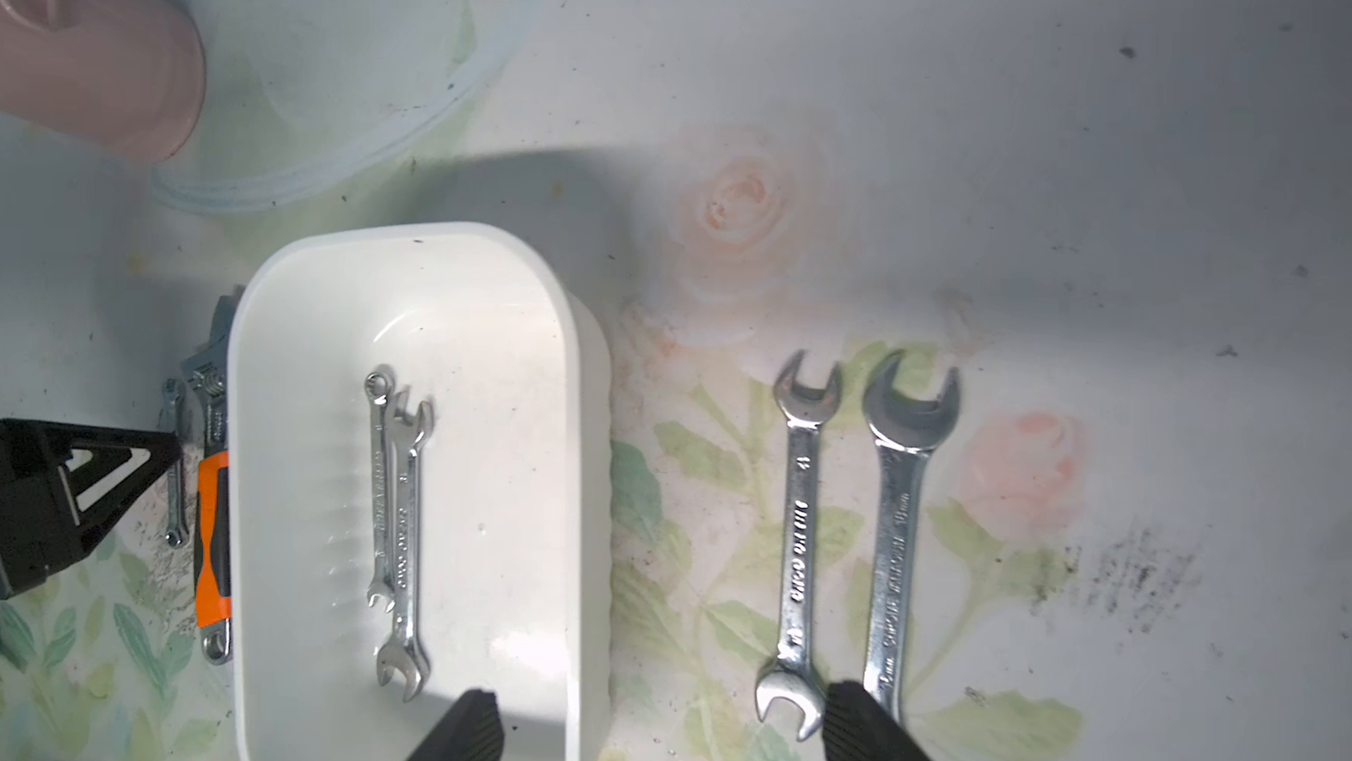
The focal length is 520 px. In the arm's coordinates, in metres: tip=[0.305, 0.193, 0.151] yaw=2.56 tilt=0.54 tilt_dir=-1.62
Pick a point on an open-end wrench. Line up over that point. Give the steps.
Open-end wrench: at (398, 654)
Going straight down, the gripper lands at: (741, 529)
Offset right in the picture ≈ -0.181 m
Offset up in the picture ≈ -0.075 m
Picture right, in the arm's axes = (cos(yaw), sin(yaw)) = (cos(2.56), sin(2.56)) = (-0.836, 0.549)
Picture up, in the arm's axes = (-sin(yaw), cos(yaw)) = (-0.549, -0.836)
Move = offset right × picture right + offset up × picture up = -0.181 × (-0.836, 0.549) + (-0.075) × (-0.549, -0.836) = (0.192, -0.037) m
Goal = tip + move = (0.305, 0.193) + (0.192, -0.037) = (0.497, 0.156) m
Length of the move = √(0.192² + (-0.037)²) = 0.196 m
Lined up to begin with (within 0.02 m)? 0.196 ≥ 0.02, so no
